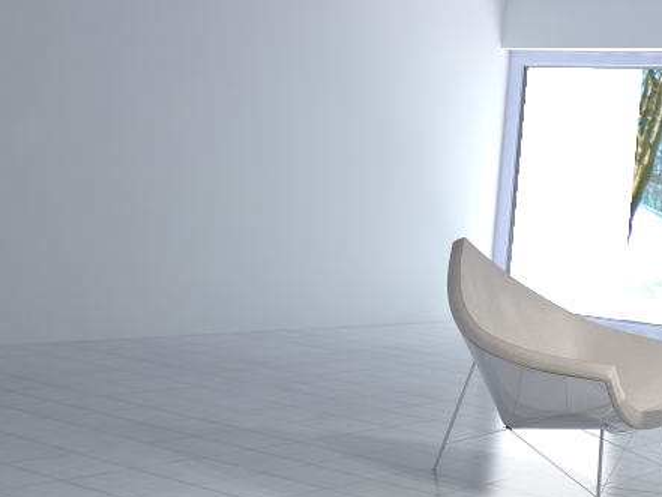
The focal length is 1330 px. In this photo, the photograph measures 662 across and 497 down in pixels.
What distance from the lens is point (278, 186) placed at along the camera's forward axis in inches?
312

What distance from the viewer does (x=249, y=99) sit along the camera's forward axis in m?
7.66

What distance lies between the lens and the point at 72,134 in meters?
6.67

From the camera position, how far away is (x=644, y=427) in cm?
379

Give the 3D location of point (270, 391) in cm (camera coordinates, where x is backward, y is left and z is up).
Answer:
(-567, 25, -60)

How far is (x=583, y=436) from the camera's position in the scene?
5.14 meters

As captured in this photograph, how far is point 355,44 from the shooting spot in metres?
8.38

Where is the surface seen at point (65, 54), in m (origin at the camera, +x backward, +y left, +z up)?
(-6.59, 1.30, 0.95)

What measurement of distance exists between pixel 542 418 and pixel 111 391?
214cm

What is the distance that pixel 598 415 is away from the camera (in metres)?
3.69

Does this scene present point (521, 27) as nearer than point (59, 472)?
No

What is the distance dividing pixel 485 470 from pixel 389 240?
4.57 metres

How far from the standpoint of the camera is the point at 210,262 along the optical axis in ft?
24.7

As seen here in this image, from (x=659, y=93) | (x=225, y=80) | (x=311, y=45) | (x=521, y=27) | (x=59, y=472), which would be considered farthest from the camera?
(x=659, y=93)

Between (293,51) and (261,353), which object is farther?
(293,51)

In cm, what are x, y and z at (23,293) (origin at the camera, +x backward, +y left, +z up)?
(-653, 149, -22)

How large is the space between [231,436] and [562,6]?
5.71 metres

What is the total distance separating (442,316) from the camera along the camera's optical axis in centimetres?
944

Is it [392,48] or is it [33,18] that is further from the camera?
[392,48]

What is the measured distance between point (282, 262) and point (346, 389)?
2251mm

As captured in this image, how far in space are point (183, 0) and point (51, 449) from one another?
3.59 m

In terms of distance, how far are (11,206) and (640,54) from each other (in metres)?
4.74

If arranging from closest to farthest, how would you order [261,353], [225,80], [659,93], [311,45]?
[261,353], [225,80], [311,45], [659,93]
